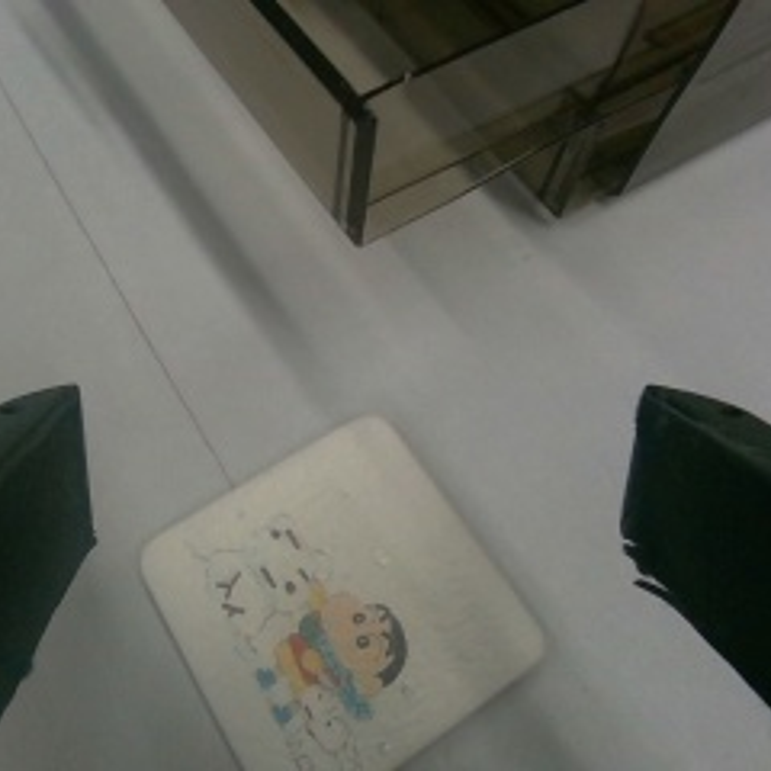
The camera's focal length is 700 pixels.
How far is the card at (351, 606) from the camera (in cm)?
12.9
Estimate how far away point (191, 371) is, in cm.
15.7
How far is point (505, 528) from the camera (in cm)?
14.0
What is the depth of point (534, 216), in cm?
17.1
